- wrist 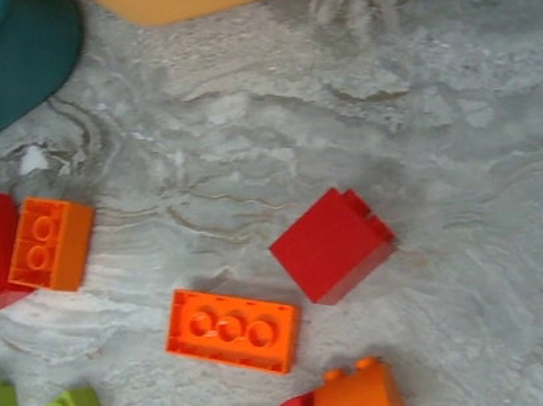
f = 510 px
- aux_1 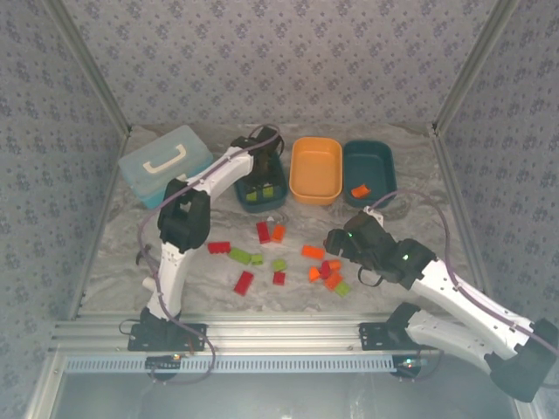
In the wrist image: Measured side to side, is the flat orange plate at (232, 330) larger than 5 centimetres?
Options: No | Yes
No
